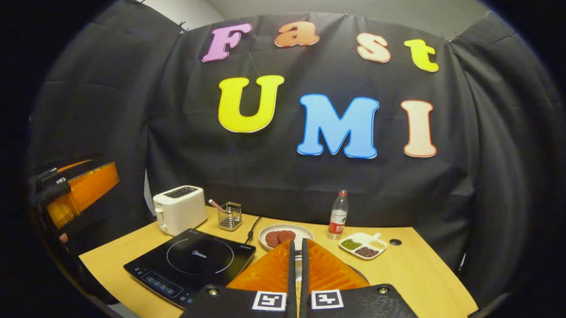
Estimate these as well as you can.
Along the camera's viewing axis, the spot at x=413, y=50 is 0.63 metres out.
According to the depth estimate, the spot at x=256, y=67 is 0.84 metres from the camera.
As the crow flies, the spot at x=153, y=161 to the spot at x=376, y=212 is 1.20 metres.
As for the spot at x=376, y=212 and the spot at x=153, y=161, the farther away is the spot at x=153, y=161.
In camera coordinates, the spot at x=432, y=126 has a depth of 0.63 metres.
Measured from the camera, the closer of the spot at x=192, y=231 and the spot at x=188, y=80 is the spot at x=192, y=231.
